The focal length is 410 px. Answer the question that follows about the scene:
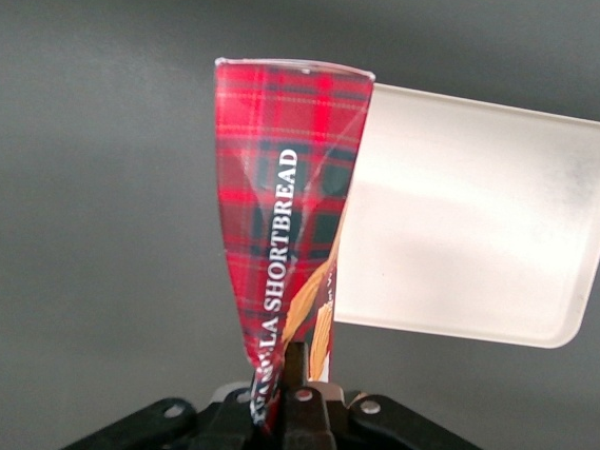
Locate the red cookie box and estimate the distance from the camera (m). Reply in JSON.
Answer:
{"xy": [282, 182], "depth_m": 0.101}

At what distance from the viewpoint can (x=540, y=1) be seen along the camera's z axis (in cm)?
42.4

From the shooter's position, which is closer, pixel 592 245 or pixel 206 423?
pixel 206 423

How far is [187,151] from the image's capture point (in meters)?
0.448

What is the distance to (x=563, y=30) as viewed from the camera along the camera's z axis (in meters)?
0.428

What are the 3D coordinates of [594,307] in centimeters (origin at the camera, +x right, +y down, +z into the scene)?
(35.7, 10.0, 48.2)

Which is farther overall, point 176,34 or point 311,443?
point 176,34

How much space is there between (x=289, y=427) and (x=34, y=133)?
0.470 m

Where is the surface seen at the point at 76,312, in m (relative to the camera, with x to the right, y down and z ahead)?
(-0.259, 0.102, 0.478)

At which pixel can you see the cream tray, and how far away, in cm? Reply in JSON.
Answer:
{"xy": [476, 226], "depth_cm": 46.4}

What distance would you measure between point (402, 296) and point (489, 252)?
11.4 centimetres

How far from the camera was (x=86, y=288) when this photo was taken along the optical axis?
18.63 inches

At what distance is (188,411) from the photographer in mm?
109

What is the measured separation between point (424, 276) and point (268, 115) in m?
0.412

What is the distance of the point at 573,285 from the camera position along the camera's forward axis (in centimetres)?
47.6

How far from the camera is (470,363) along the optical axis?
493 millimetres

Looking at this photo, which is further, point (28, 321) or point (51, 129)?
point (28, 321)

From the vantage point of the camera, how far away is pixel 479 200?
1.507 ft

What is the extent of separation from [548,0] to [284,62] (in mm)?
462
